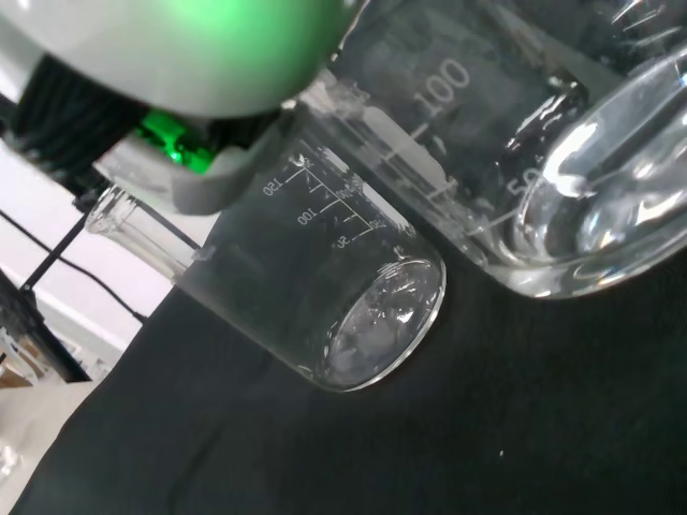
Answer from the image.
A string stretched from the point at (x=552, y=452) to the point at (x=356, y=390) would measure 82 millimetres.
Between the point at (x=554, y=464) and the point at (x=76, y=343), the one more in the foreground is the point at (x=554, y=464).
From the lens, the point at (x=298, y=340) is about 223 millimetres away.
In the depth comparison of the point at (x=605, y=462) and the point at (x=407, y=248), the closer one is the point at (x=605, y=462).
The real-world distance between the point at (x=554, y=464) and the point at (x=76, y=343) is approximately 2178 millimetres.
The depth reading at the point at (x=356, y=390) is 210 millimetres.
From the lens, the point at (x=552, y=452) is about 139 millimetres away.
